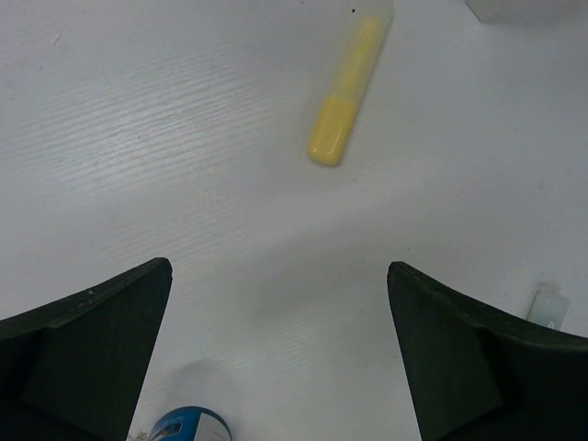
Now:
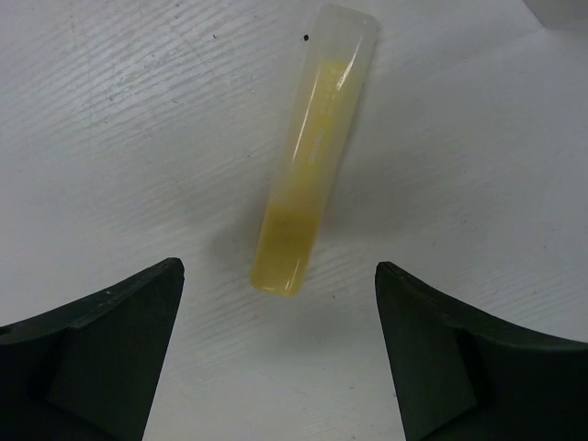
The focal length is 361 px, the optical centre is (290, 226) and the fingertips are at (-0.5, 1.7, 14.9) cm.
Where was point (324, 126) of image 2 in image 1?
[364, 50]
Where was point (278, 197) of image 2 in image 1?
[332, 90]
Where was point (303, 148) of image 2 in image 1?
[350, 62]
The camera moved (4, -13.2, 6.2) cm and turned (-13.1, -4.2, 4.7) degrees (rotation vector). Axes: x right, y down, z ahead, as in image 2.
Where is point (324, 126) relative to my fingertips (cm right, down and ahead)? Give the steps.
Match in image 1: (364, 50)
Lens distortion: small
With the camera's turn undone = (364, 50) rotated by (13.1, 4.2, -4.7) degrees = (385, -80)
Shift in y = -80 − 126 = -206 px
Pixels from centre = -80 − 226 = -306 px
Depth = (focal length × move down − pixels from centre × move ahead) / shift = (361 × (-13.2) − (-306) × 6.2) / (-206) = (-4765.2 − (-1897.2)) / (-206) = -2868 / (-206) = 13.9 cm
Right of the camera = (x − centre x) × depth / focal length = (324 − 290) × 13.9 / 361 = 1.3 cm
Down from the camera = (y − centre y) × depth / focal length = (126 − 226) × 13.9 / 361 = -3.9 cm
From the fingertips = (right, down, depth) − fingertips = (1.3, -3.9, 13.9) − (-0.5, 1.7, 14.9) = (1.8, -5.6, -1.0) cm
Would the fingertips close on that exact spot? no
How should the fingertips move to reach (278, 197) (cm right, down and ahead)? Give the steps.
Match in image 1: (332, 90)
Lens distortion: small
With the camera's turn undone = (332, 90) rotated by (13.1, 4.2, -4.7) degrees = (350, -22)
Shift in y = -22 − 197 = -219 px
Pixels from centre = -22 − 226 = -248 px
Depth = (focal length × move down − pixels from centre × move ahead) / shift = (361 × (-13.2) − (-248) × 6.2) / (-219) = (-4765.2 − (-1537.6)) / (-219) = -3227.6 / (-219) = 14.7 cm
Right of the camera = (x − centre x) × depth / focal length = (278 − 290) × 14.7 / 361 = -0.5 cm
Down from the camera = (y − centre y) × depth / focal length = (197 − 226) × 14.7 / 361 = -1.2 cm
From the fingertips = (right, down, depth) − fingertips = (-0.5, -1.2, 14.7) − (-0.5, 1.7, 14.9) = (0.0, -2.9, -0.2) cm
Would the fingertips close on that exact spot? no
